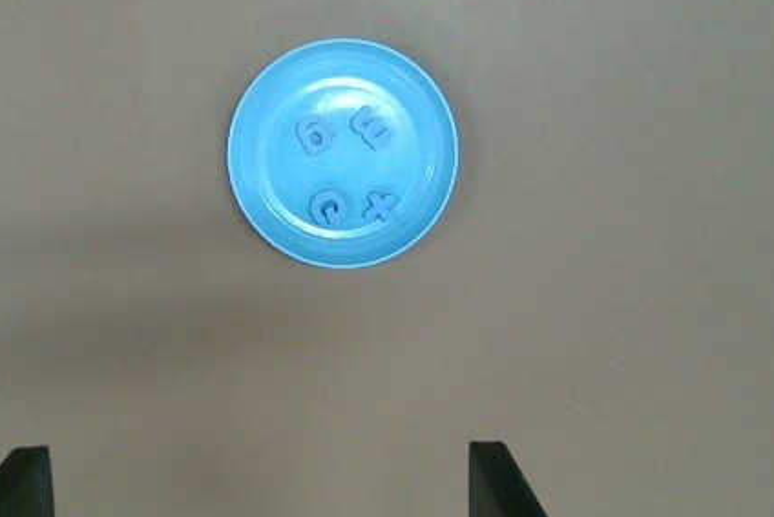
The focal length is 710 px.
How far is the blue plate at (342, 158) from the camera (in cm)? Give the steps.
True size ≈ 19.6 cm
Edge pixels: (343, 39), (343, 267)
Apparent size = 267 − 39 = 228 px
Distance from the camera = focal length × true size / apparent size = 710 × 19.6 / 228 = 61.0 cm
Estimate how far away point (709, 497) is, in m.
0.671
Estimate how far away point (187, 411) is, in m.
0.667
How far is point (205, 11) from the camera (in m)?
0.613
